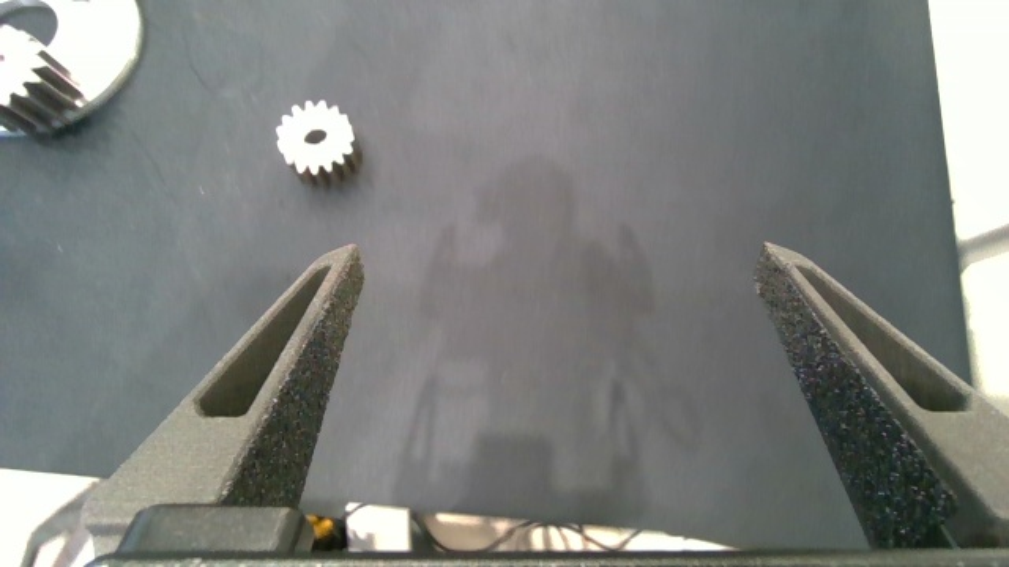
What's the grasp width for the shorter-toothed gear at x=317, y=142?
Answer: To fit around the shorter-toothed gear at x=317, y=142, the fingers should spread 4 centimeters.
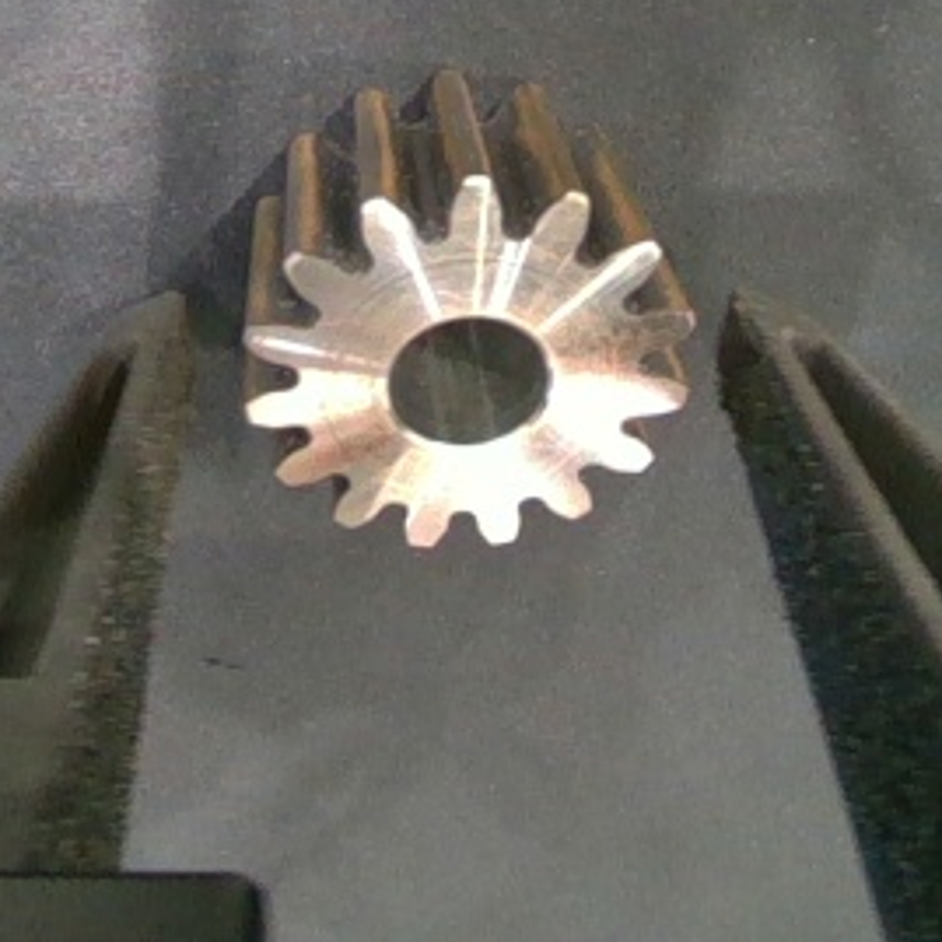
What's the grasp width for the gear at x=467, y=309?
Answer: To fit around the gear at x=467, y=309, the fingers should spread 4 centimeters.
